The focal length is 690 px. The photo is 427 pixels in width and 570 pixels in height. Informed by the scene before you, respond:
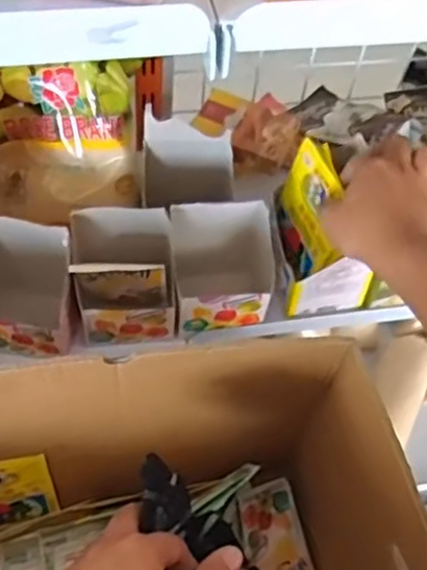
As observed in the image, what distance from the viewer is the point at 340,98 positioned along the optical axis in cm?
84.0

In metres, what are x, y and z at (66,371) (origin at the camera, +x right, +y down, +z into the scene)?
(-0.101, 0.059, 0.479)

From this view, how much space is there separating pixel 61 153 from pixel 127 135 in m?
0.07

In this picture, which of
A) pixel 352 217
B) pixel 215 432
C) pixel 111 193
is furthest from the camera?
pixel 111 193

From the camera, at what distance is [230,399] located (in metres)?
0.56

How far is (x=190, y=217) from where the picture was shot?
0.61m

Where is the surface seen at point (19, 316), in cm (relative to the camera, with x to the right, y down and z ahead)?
(-19.2, 3.0, 68.8)

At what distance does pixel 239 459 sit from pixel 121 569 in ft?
0.92

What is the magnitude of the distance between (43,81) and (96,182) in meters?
0.10

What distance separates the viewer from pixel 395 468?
1.504ft

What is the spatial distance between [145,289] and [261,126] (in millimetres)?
249

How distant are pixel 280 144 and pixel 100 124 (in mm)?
204

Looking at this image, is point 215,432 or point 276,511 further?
point 276,511

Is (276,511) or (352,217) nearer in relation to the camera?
(352,217)

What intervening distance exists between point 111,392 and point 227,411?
0.351ft

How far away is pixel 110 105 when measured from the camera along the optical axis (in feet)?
2.05

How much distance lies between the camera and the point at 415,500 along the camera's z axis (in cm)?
44.3

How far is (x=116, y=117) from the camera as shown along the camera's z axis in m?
0.63

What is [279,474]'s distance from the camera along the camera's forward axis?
698 millimetres

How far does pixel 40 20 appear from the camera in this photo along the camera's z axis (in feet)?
1.17

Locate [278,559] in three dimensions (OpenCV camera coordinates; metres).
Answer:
(0.061, 0.255, 0.661)

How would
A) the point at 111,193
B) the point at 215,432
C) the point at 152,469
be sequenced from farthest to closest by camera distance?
the point at 111,193 > the point at 215,432 > the point at 152,469

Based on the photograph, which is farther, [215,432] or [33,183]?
[33,183]
